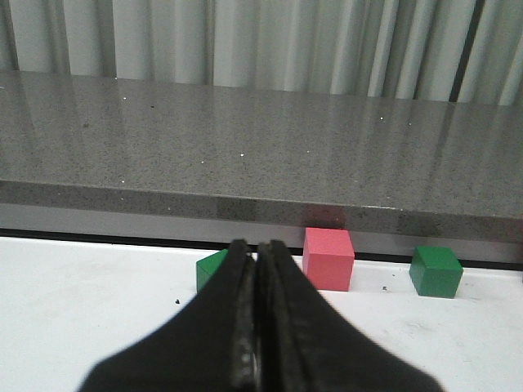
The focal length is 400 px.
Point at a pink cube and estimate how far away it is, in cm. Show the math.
Position in the image: (328, 248)
Edges: (326, 289), (330, 229)
Size in the image = √((330 − 326)² + (289 − 229)²) = 60 px
True size ≈ 8.1 cm
Depth = focal length × true size / size in the image = 400 × 8.1 / 60 = 54.0 cm
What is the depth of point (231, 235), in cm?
60.4
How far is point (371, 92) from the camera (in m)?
1.119
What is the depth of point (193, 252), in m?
0.603
